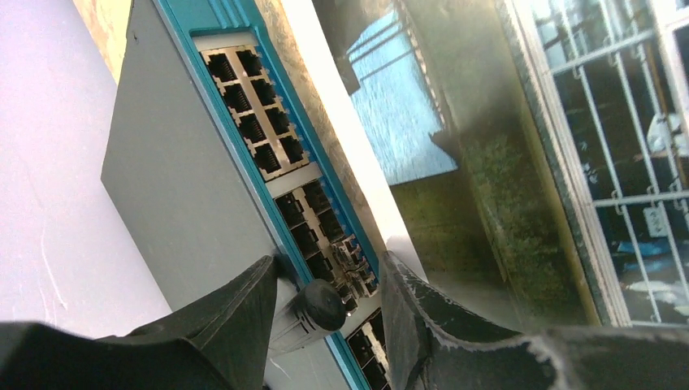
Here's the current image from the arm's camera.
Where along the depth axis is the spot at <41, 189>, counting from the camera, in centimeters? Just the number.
33
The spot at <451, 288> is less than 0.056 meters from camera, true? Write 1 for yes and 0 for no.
0
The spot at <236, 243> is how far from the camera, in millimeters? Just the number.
171
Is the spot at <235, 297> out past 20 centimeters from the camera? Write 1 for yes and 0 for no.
0
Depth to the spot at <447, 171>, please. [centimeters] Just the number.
12
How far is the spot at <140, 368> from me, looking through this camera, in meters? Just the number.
0.05
